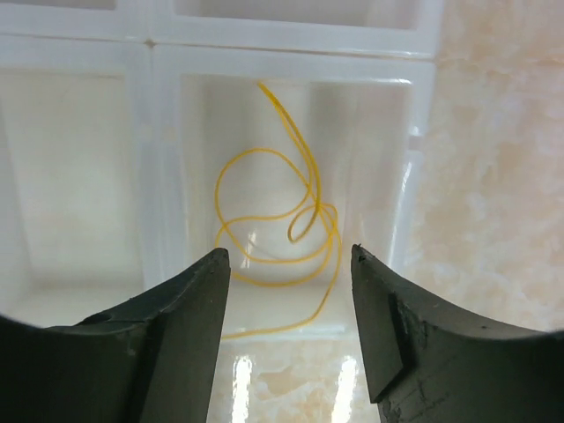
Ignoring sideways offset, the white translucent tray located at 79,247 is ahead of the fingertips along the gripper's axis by 5.1 cm.
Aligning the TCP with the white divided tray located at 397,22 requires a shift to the right.
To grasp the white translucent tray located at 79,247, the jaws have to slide left.
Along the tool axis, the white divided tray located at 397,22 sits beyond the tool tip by 7.6 cm.
